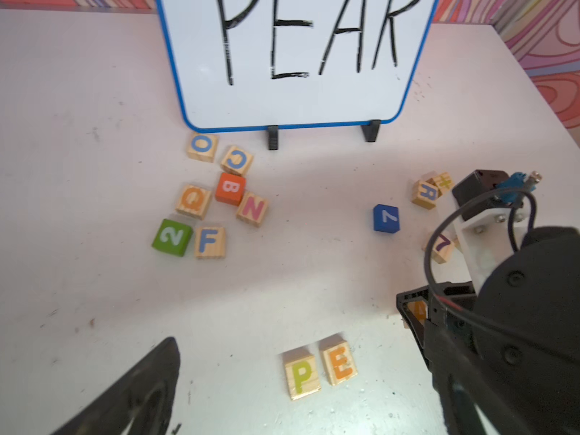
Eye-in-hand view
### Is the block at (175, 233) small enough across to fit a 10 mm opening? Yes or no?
no

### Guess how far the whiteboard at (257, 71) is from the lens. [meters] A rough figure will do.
around 0.28 m

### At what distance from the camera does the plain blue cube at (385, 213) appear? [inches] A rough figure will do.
around 12 in

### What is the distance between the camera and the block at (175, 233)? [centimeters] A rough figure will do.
around 25 cm

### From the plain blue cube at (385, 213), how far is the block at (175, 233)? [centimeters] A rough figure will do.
around 25 cm

